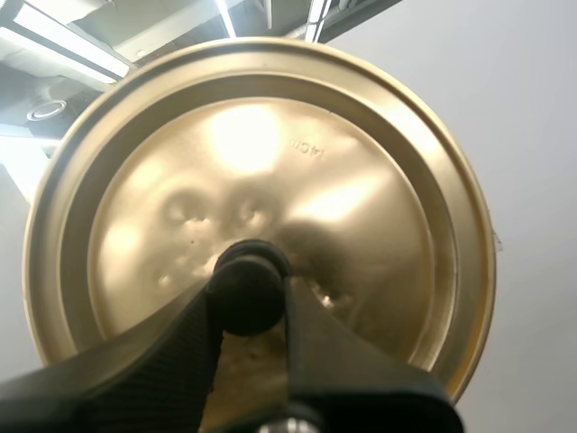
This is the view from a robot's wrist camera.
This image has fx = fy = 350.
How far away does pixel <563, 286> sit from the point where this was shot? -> 15.2in.
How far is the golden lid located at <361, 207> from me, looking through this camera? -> 5.8in.
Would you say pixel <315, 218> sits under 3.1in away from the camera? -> Nope.
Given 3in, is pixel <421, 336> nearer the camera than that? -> Nope.
